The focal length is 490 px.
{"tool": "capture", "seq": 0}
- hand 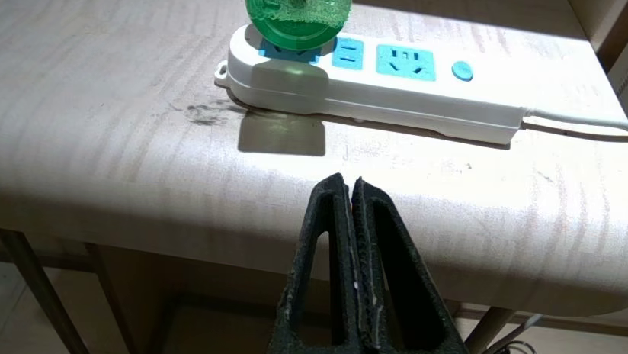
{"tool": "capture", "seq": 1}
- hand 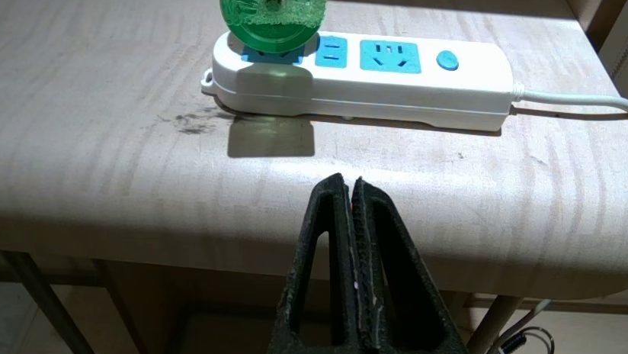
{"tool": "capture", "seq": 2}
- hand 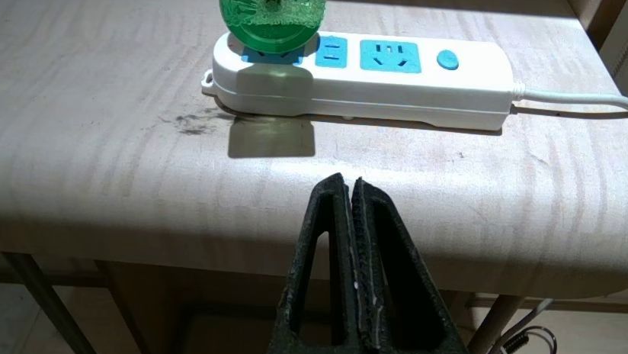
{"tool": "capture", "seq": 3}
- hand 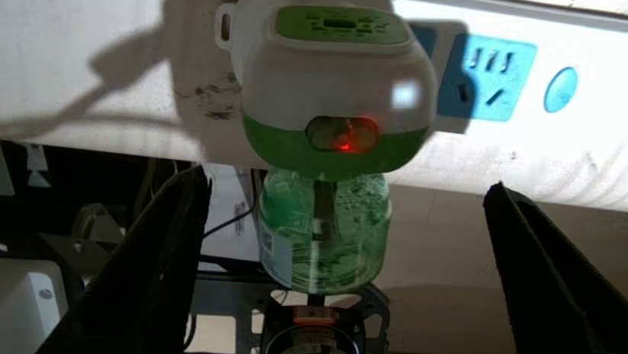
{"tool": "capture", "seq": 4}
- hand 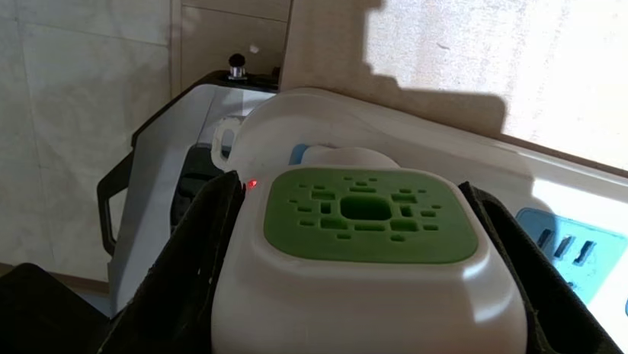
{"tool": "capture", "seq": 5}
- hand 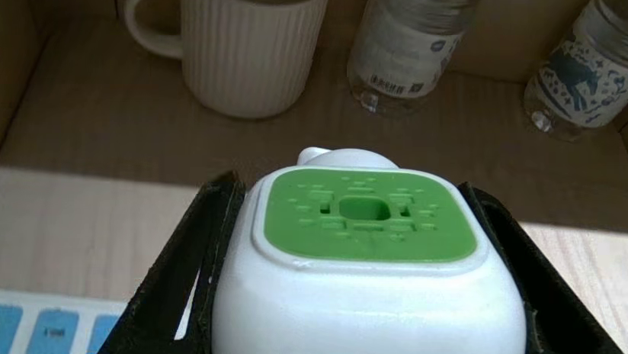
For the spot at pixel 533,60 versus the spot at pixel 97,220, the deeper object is the spot at pixel 533,60.
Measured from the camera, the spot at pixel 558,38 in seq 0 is 398 mm away.
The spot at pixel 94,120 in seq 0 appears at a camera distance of 277 mm.
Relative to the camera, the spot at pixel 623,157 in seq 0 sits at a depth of 301 mm.
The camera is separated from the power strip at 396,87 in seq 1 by 275 mm.
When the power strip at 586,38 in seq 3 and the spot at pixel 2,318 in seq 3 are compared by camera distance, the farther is the spot at pixel 2,318 in seq 3.
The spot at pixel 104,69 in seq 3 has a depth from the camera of 241 mm.
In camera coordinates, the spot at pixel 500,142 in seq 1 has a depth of 290 mm.
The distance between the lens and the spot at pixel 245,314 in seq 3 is 470 mm.
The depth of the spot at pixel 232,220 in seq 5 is 101 mm.
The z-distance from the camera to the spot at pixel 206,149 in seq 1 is 274 mm.
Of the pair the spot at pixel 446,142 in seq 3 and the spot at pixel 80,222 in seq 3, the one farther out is the spot at pixel 80,222 in seq 3.
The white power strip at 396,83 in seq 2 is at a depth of 275 mm.
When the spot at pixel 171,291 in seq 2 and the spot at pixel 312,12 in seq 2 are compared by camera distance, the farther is the spot at pixel 171,291 in seq 2.
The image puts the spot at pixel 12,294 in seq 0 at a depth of 1132 mm.
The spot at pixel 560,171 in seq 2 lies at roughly 275 mm from the camera.
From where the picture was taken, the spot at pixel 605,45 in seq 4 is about 156 mm away.
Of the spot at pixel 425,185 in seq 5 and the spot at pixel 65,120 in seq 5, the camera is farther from the spot at pixel 65,120 in seq 5.
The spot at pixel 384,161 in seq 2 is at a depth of 273 mm.
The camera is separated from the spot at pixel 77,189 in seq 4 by 1209 mm.
